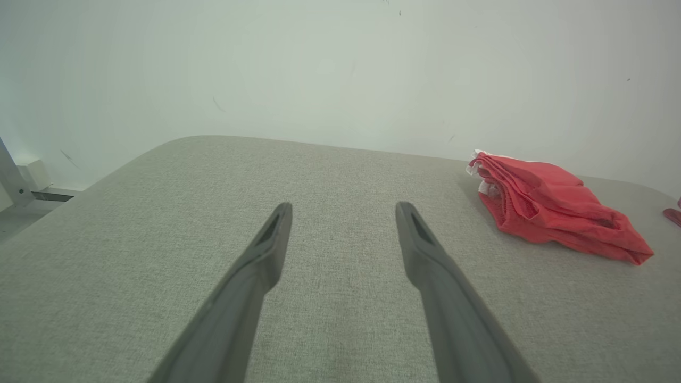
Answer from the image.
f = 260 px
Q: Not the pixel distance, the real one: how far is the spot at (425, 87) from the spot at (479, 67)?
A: roughly 124 millimeters
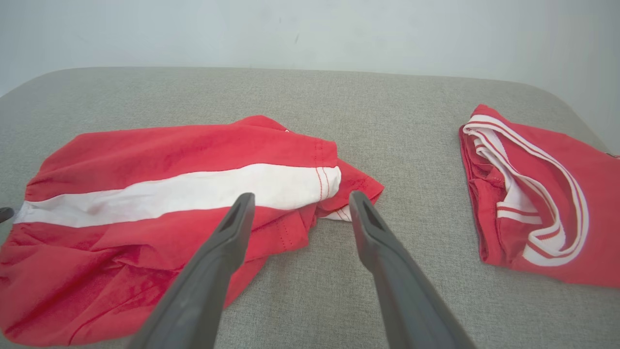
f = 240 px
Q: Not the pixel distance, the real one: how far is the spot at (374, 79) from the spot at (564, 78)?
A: roughly 455 millimeters
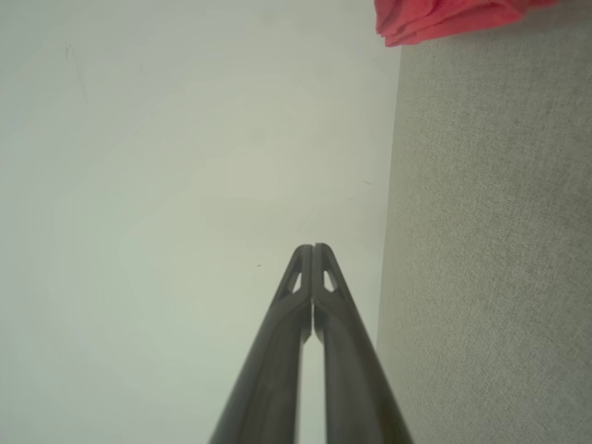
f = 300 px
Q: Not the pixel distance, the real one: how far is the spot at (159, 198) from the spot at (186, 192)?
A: roughly 34 millimeters
